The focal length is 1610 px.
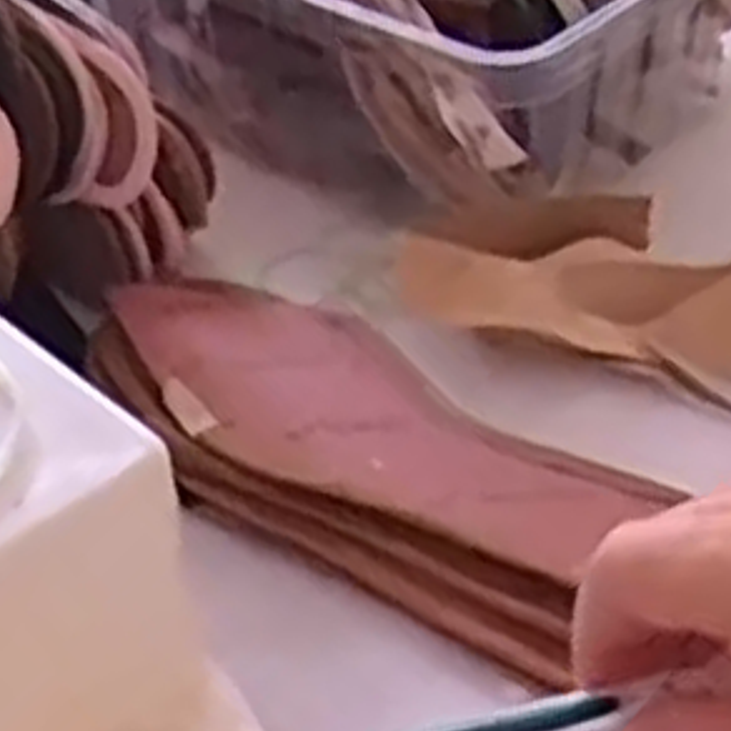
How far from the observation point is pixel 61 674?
381mm

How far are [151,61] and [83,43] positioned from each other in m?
0.163

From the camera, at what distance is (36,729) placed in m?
0.379

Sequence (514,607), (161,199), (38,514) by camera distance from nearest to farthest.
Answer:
(38,514), (514,607), (161,199)

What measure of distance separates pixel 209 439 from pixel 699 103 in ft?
0.976

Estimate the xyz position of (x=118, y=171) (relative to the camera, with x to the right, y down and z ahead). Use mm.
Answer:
(-86, -68, 561)

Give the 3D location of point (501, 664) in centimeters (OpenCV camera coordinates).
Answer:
(3.9, 8.6, 46.6)

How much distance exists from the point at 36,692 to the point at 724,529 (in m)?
0.163

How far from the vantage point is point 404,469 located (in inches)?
19.80

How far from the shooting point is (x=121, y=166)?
0.561 m

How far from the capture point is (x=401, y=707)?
47.1 centimetres

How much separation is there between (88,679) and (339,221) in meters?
0.298

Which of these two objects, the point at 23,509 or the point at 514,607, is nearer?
the point at 23,509

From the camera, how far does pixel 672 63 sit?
670mm

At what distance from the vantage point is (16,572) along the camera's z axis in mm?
371

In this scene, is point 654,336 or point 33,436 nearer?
point 33,436

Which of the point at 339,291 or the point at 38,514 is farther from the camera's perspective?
the point at 339,291

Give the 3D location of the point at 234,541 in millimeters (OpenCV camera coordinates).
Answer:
(-42, 56, 511)

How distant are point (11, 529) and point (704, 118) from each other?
42.6 centimetres

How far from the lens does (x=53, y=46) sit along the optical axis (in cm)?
54.7

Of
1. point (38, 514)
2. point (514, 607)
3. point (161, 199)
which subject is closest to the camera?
point (38, 514)

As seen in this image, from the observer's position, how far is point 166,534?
39.0cm

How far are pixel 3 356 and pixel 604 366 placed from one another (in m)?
0.234
